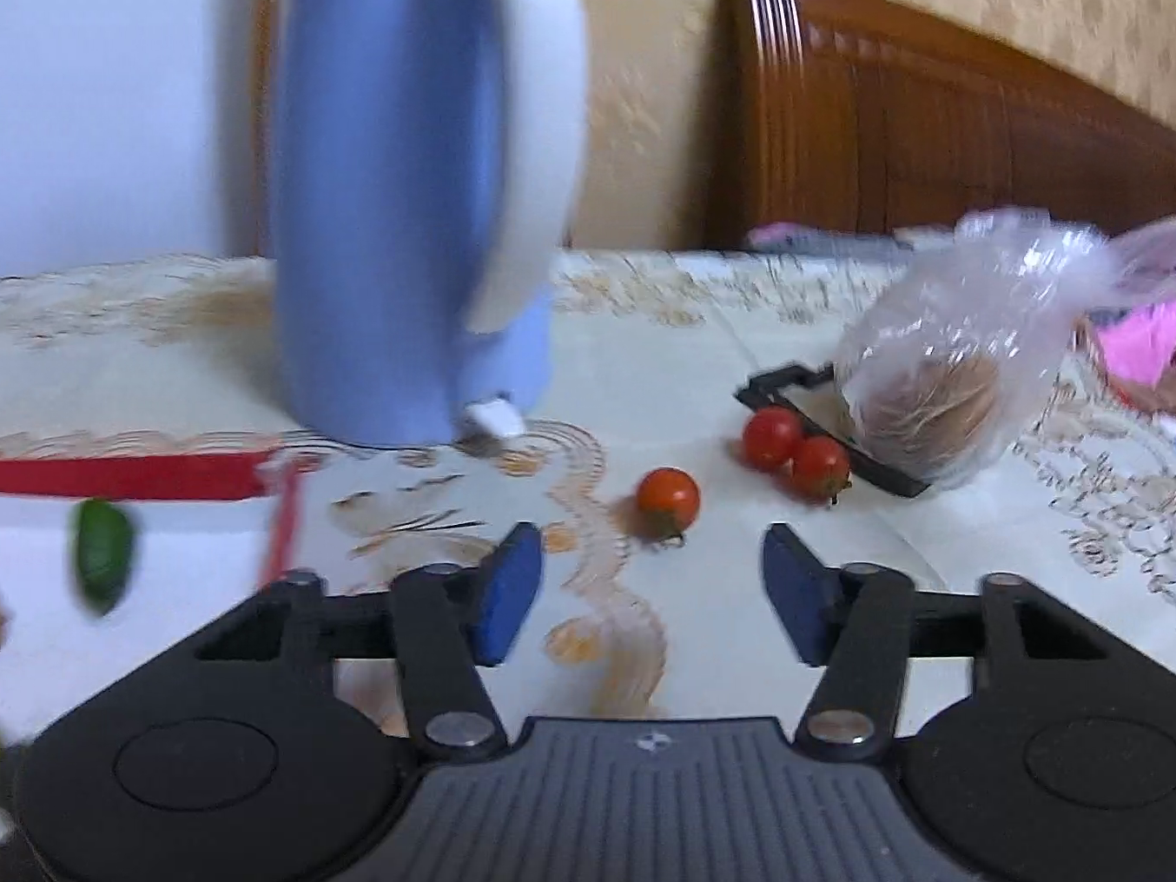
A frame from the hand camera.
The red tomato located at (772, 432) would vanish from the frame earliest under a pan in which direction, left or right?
left
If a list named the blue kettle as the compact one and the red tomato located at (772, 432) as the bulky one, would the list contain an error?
yes
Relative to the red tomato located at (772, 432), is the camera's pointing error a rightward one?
no
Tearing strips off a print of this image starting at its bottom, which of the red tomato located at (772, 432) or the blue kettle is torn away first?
the red tomato
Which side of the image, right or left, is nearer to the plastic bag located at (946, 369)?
right
